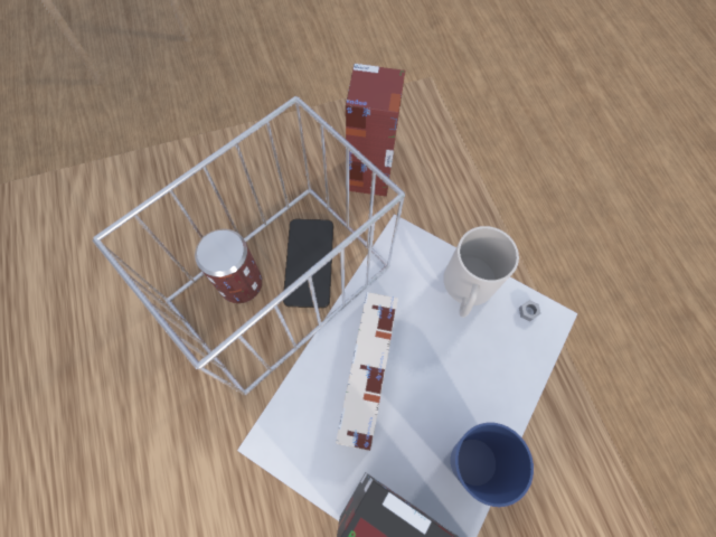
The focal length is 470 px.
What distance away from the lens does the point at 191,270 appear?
2.329 feet

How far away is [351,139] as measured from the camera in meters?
0.64

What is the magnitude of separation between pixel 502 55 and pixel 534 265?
0.92m

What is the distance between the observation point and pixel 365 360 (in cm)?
62.3

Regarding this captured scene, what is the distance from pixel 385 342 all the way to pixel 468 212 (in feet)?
0.88

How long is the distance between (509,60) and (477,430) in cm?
172.9

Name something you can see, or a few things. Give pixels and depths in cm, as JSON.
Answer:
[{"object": "can", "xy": [228, 265], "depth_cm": 58.1}, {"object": "box", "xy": [367, 373], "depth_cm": 61.7}, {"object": "phone", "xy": [304, 255], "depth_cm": 71.2}, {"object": "mug", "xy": [483, 262], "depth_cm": 71.8}]

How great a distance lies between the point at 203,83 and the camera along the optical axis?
5.908 ft

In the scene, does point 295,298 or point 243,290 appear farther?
point 295,298

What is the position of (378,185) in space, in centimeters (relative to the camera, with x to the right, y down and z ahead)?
(3.3, -13.1, 73.5)

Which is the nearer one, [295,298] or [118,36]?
[295,298]

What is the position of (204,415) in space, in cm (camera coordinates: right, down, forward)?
(-20.9, 20.0, 63.2)

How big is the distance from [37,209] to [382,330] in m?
0.58

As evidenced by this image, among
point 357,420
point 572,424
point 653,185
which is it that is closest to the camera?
point 357,420

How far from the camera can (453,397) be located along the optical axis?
646mm

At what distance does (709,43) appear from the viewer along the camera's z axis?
6.323 ft

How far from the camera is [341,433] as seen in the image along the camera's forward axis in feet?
1.93

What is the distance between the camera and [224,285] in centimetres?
61.3
